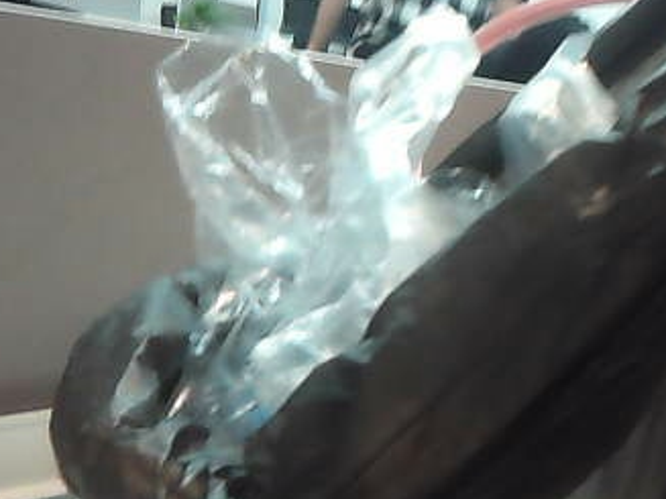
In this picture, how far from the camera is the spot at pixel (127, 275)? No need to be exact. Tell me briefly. Its depth is about 78 centimetres.
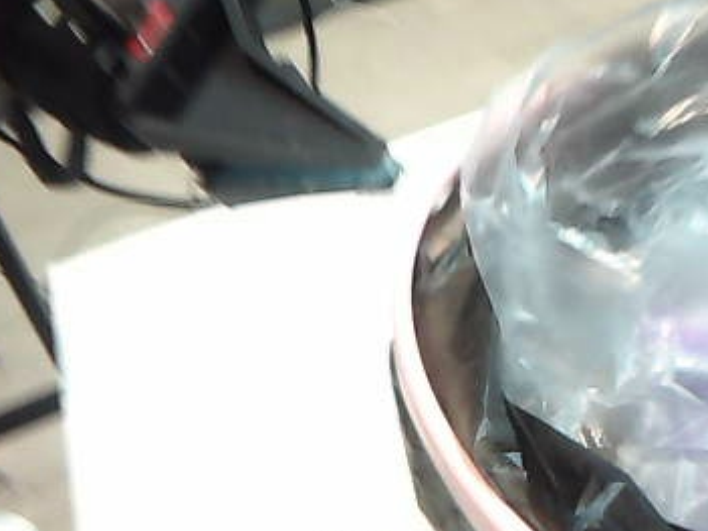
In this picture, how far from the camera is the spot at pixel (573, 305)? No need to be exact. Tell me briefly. Its depth is about 22 centimetres.
